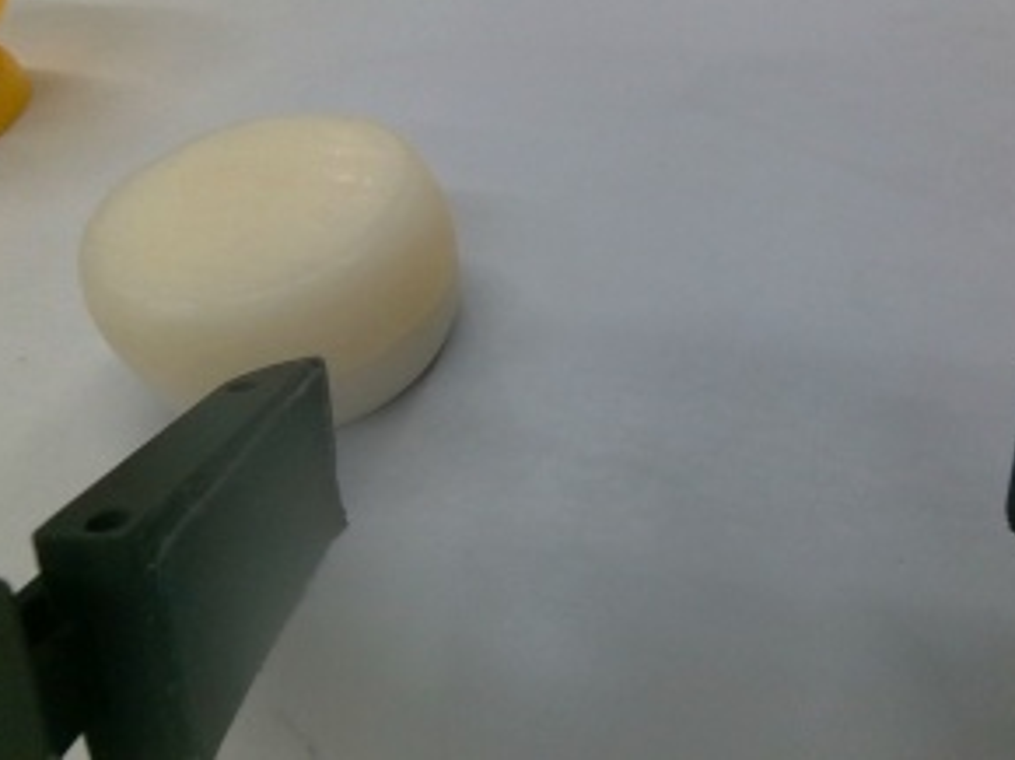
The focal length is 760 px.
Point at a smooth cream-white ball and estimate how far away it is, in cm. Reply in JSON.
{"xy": [267, 250], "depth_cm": 13.1}
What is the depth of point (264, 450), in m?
0.08
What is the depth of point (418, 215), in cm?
14.2
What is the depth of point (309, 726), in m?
0.11
